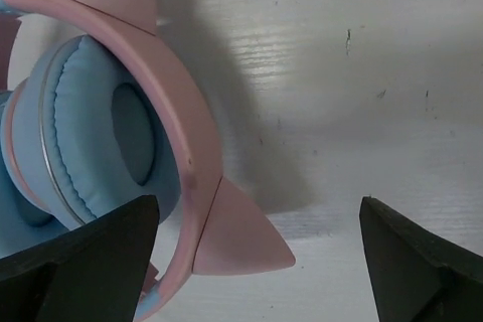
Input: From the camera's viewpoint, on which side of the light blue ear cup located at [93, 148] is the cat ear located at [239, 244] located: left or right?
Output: right
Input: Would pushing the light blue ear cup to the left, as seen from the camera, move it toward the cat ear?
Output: no
